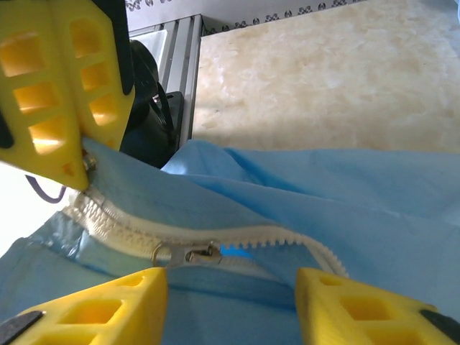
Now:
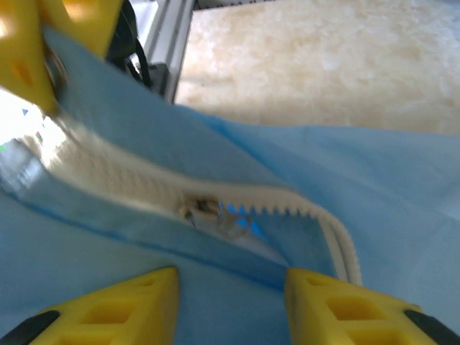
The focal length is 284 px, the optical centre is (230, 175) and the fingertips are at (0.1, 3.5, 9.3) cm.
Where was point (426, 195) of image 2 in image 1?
[427, 210]
